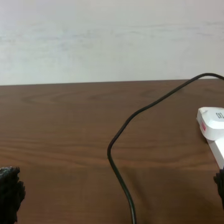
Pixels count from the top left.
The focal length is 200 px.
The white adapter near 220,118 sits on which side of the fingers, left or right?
right
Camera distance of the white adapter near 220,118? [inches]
12.4
